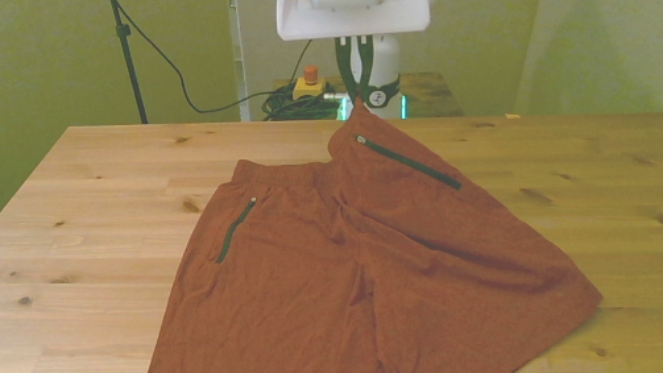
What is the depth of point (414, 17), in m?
0.66
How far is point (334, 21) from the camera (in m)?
0.68
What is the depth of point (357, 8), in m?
0.66
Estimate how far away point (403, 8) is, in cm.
65.4
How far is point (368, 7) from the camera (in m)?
0.66
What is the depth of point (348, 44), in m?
0.69
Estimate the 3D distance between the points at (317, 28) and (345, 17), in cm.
4.1
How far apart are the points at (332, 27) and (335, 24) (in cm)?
0.5
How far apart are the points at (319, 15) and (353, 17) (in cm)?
4.5
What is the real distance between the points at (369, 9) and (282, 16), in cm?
11.5
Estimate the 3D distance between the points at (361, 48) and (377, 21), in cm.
4.1
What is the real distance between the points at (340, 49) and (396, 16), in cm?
8.4
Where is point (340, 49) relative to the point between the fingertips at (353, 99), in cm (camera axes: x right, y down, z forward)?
-2.1, -6.4, -3.3
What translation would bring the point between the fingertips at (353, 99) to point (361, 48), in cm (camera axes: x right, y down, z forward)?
0.6, -6.4, -3.9
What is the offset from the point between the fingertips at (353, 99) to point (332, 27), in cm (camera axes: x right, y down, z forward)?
-3.3, -9.0, -4.9
